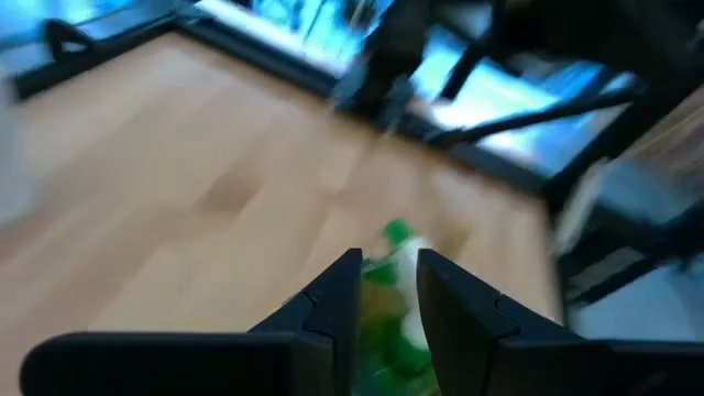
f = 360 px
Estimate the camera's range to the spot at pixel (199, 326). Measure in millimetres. The camera is 321 millimetres from the spot at pixel (199, 326).
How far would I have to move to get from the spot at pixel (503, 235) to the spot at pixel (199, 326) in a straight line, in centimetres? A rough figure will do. Roughly 43 centimetres in a straight line.
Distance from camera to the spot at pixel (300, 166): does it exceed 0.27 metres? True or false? true
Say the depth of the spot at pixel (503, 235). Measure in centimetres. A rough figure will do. Maybe 54 centimetres.
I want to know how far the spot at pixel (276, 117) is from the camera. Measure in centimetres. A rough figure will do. It's about 55 centimetres away.
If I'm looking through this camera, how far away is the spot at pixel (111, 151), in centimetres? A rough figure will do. Depth: 41 centimetres.
